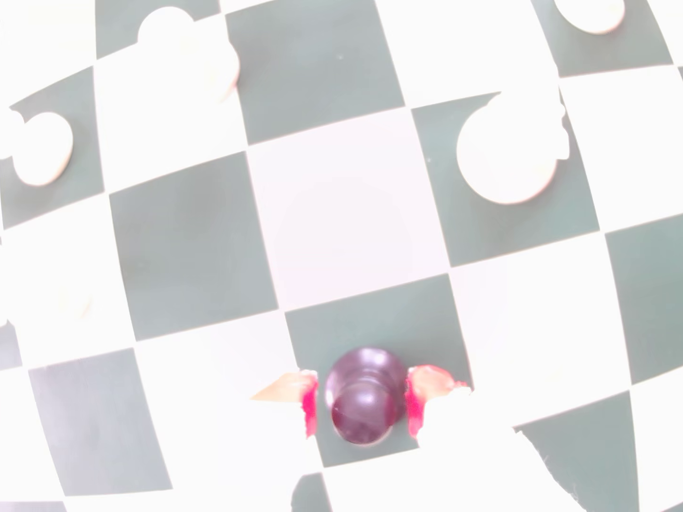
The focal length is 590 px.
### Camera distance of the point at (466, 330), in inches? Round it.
5 inches

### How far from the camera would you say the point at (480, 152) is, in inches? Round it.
5 inches

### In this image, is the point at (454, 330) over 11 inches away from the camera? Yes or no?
no

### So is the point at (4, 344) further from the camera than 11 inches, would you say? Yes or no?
no

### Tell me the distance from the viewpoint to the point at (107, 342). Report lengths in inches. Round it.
5 inches

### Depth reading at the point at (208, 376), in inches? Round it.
5 inches

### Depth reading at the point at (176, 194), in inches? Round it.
5 inches

